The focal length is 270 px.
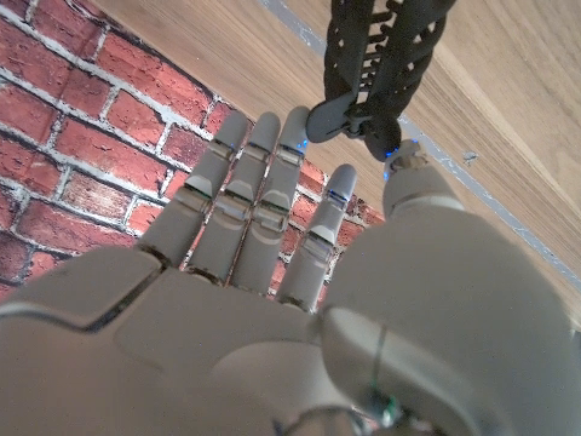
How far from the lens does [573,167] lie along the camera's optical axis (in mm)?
271

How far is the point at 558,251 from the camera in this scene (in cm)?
43.1

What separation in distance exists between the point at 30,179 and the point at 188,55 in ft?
1.033

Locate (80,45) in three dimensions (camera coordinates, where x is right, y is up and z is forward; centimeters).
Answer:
(-34.1, 25.8, 41.3)

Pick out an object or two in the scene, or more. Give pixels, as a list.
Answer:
- black toothed hair clip [372,55]

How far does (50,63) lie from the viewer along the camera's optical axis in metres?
0.399

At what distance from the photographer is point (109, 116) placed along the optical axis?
42.7cm

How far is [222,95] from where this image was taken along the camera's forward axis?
18.40 inches

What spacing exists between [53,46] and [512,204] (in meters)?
0.695

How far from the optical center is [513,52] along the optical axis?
0.657 ft

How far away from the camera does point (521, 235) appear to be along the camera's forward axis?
1.439ft

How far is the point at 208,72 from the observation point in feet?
1.355

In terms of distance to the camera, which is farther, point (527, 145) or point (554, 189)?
point (554, 189)

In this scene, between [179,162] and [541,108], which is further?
[179,162]

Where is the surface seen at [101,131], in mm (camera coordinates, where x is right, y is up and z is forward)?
(-318, 134, 426)

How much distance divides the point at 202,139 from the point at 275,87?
0.199 meters

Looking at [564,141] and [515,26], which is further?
[564,141]

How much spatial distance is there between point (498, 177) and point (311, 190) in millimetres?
327
